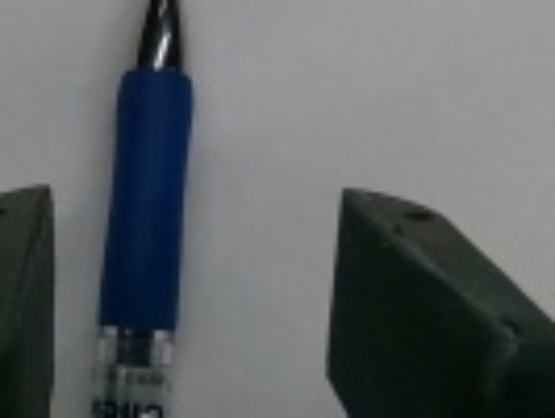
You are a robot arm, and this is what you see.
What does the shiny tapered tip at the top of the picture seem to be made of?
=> It seems to be made of metal.
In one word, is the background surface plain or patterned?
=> Plain
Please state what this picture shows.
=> The picture shows part of a blue pen with a clear barrel between two dark gripper fingers, against a pale surface.
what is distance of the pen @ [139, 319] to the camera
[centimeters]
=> 13
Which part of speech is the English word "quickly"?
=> An adverb
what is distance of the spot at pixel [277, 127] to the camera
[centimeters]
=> 15
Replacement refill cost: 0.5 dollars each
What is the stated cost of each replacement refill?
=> Each replacement refill costs 0.5 dollars.
